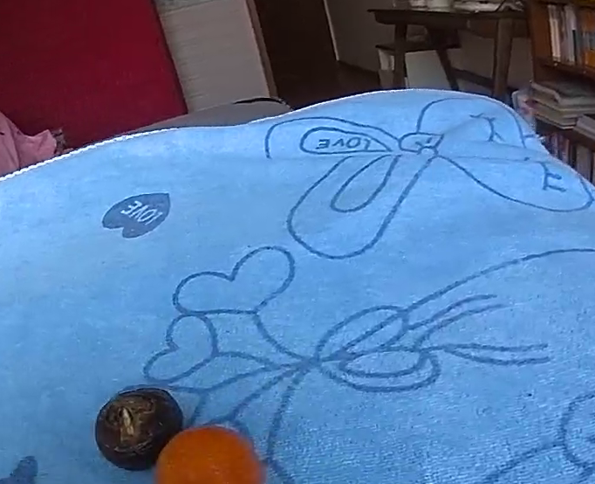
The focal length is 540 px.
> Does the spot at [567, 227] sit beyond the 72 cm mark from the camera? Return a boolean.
False
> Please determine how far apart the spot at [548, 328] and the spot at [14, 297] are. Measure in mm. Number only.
359
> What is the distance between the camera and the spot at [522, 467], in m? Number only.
0.185
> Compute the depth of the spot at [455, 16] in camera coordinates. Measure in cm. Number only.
208.3
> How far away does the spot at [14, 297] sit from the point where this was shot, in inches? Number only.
14.3
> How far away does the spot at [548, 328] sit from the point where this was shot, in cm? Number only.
25.3
